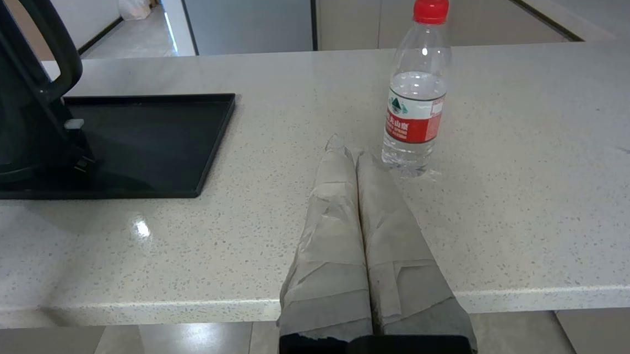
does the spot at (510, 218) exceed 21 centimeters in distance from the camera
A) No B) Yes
B
